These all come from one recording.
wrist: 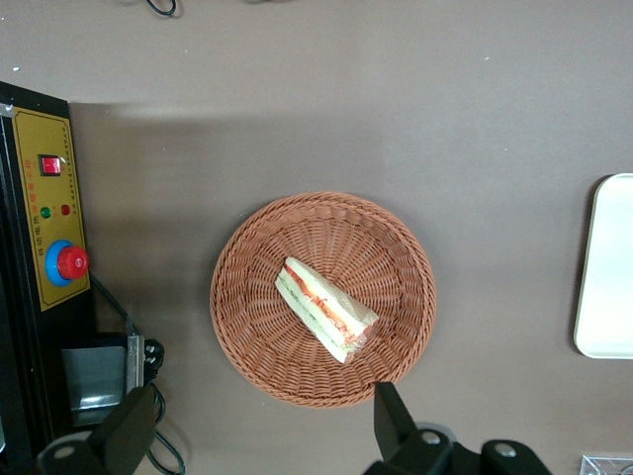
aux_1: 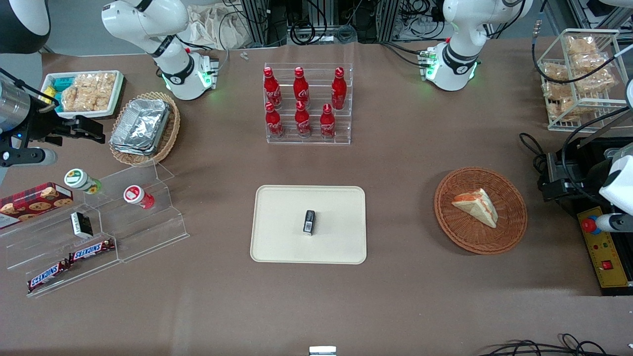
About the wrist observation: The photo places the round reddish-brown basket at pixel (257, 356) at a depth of 53.5 cm.
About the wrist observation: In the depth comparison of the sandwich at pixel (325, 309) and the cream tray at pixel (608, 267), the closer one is the sandwich.
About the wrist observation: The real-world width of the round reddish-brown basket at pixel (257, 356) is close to 29.1 cm.
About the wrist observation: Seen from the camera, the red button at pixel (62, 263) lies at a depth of 45.5 cm.
